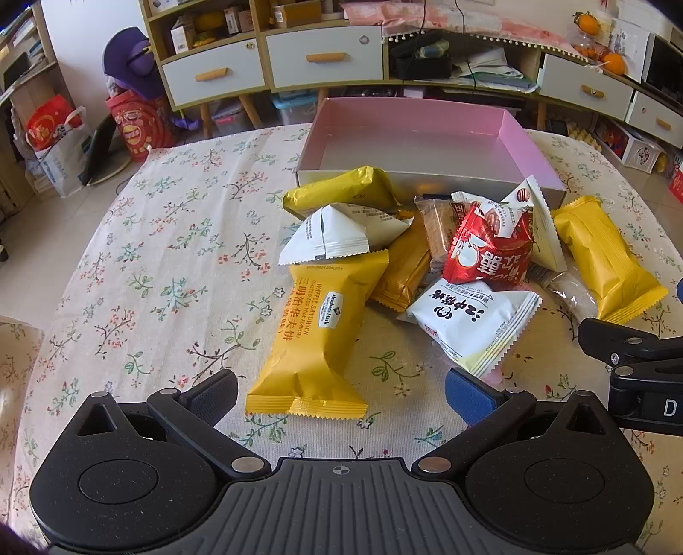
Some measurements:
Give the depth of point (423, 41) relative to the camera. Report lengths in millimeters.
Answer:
726 mm
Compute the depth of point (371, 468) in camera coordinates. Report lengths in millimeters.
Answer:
60 mm
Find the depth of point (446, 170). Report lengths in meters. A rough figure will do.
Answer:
0.32 m
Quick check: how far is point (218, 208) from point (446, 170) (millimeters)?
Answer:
253 mm
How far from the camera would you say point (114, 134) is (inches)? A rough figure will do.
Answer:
47 in
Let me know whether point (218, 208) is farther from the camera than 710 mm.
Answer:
no
